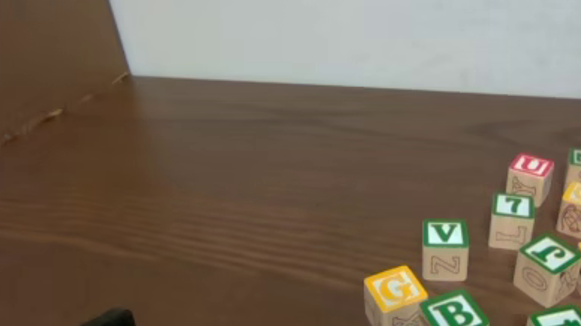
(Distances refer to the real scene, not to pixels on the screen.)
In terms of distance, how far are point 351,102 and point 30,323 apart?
395 millimetres

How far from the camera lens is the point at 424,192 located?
1.366 ft

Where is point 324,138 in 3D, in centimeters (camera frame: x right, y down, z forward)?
(3.8, -2.7, 52.6)

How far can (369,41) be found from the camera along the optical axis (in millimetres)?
607

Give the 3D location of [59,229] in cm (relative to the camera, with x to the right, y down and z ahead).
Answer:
(-19.2, 5.6, 44.3)

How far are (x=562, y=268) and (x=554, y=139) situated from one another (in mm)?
229

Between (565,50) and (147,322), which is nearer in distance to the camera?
(147,322)

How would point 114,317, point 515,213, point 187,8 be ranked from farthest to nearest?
point 187,8
point 515,213
point 114,317

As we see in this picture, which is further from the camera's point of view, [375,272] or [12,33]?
[12,33]

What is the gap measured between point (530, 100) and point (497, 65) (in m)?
0.059

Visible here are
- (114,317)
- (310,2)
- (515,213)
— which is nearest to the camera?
(114,317)

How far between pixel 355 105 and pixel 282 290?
30.8 cm

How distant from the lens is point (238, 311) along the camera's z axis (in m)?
0.331

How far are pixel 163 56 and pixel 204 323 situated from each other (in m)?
0.503

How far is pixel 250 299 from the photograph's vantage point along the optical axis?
0.338 metres

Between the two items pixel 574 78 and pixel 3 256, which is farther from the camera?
pixel 574 78

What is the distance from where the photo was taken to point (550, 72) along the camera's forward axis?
1.767ft

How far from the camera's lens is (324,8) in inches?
23.96

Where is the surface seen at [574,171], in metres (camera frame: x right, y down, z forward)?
(0.234, 0.007, 0.370)

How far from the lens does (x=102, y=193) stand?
48.5cm

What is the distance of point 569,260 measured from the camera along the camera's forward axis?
28.0cm

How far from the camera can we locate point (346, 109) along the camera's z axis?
580 mm

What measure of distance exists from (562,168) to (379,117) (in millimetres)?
209
